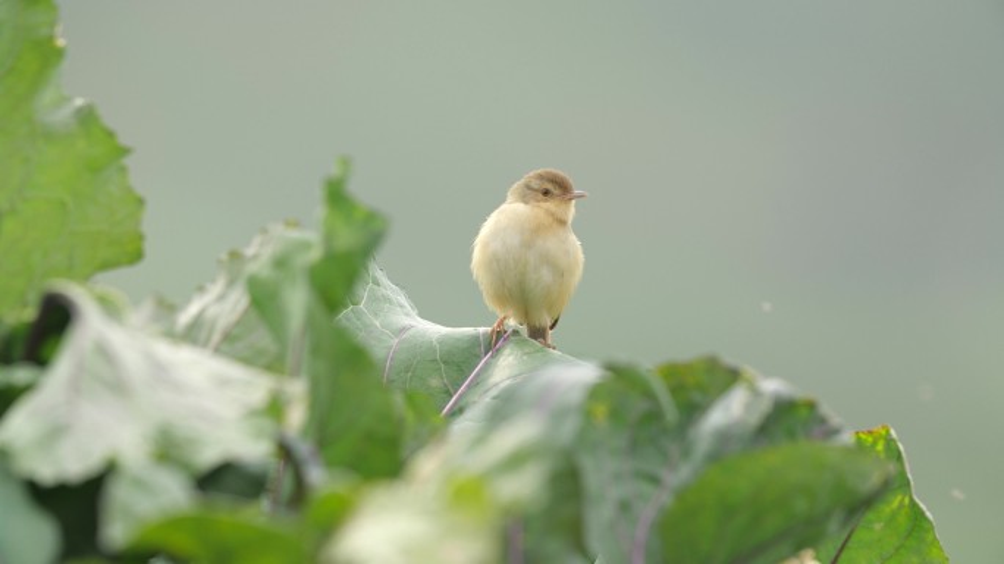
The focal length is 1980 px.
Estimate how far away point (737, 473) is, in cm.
51.1
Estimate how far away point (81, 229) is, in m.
0.600
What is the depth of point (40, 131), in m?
0.591
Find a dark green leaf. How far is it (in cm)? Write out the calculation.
Pixel: (433, 347)
Edges: (342, 315), (580, 362)
Span in the image = sqrt((580 - 342)^2 + (362 - 315)^2) = 243 px
True span ≈ 9.5 cm
Distance = focal length * true span / span in the image = 1980 * 9.5 / 243 = 77.4 cm
